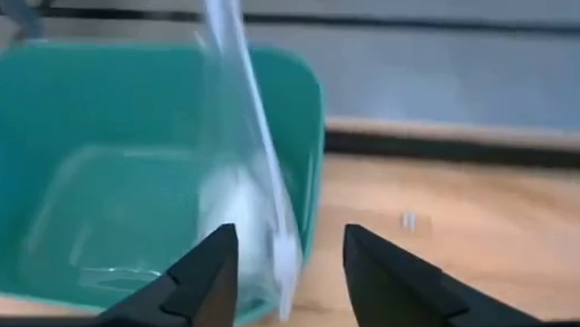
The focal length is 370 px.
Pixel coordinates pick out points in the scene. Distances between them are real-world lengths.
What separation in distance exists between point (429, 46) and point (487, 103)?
31.4 centimetres

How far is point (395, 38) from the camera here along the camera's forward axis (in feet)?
4.852

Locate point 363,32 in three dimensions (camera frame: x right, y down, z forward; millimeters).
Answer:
(285, -514, 1501)

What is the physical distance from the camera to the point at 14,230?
0.299 m

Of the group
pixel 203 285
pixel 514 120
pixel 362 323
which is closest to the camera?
pixel 203 285

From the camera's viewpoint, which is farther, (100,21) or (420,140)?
(100,21)

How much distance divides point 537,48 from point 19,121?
1.618 m

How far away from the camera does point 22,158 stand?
12.13 inches

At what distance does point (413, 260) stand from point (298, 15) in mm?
1620

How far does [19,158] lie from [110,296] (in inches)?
5.82

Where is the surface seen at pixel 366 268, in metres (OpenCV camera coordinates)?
(0.018, 0.025, 0.090)

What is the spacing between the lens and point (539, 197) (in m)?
0.319

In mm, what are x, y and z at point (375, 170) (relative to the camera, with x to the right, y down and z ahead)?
(77, 7, 341)

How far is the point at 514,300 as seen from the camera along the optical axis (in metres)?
0.276

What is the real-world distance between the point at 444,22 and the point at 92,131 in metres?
1.497

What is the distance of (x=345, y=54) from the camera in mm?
1441

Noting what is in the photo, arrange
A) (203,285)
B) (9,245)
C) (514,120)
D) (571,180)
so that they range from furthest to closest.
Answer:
(514,120)
(571,180)
(9,245)
(203,285)

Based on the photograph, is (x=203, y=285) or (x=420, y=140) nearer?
(x=203, y=285)

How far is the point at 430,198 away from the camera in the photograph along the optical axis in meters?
0.323

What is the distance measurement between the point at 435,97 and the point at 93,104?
1.222 meters

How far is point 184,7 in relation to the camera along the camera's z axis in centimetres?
155.9

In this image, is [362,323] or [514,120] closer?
[362,323]

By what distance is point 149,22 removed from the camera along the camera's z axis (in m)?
1.521
